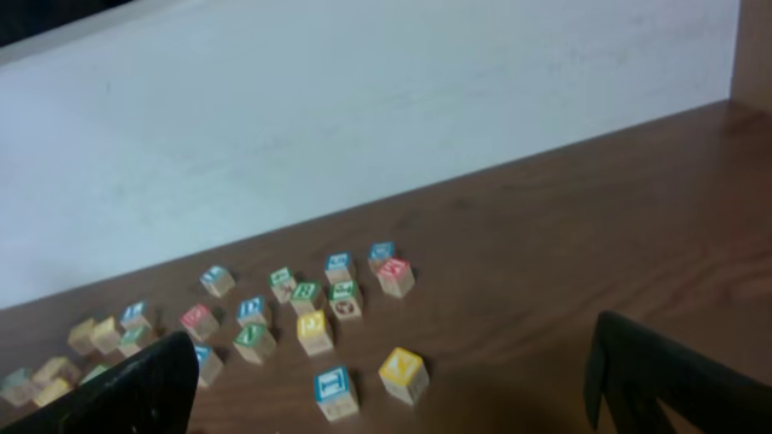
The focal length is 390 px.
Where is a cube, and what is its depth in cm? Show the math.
Position in the image: (333, 387)
Edges: (316, 400), (352, 387)
Apparent size = √((352 - 316)² + (400 - 387)²) = 38 px
Physical size ≈ 3.3 cm
Depth = focal length · physical size / apparent size = 390 · 3.3 / 38 = 33.9 cm
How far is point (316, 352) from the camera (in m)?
0.420
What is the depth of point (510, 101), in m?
0.600
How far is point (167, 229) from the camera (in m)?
0.661
